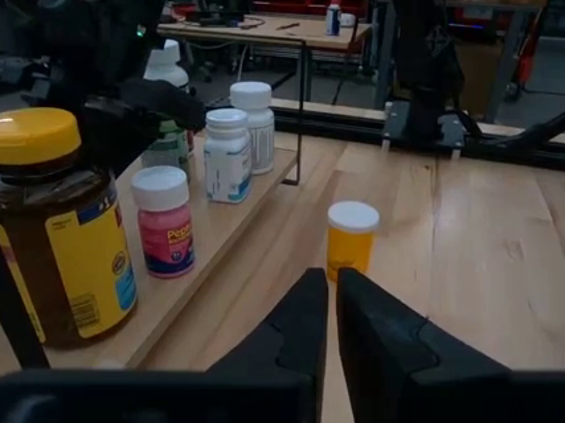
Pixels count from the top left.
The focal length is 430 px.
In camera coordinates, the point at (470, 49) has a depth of 2220 mm.
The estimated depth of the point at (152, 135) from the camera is 332 mm.
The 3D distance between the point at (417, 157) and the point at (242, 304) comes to 406 mm.
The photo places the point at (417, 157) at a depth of 655 mm.
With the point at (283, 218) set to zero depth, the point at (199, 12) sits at 1676 mm.
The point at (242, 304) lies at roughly 374 mm from the camera.
